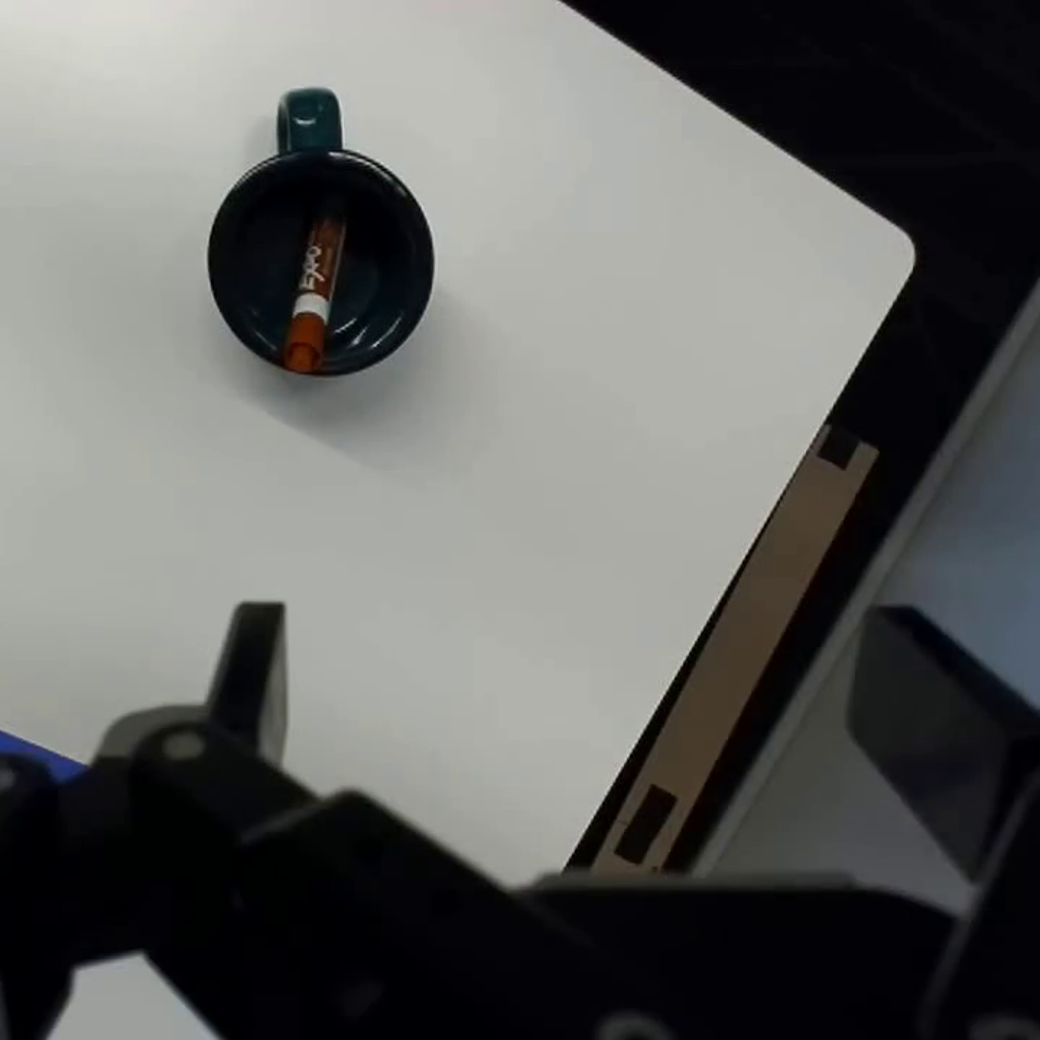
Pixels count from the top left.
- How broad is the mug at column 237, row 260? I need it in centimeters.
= 10.1
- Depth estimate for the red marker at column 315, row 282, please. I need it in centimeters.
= 50.0
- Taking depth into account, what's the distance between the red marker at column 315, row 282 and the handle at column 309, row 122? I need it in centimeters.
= 7.2
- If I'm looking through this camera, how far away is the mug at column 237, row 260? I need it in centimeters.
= 50.4
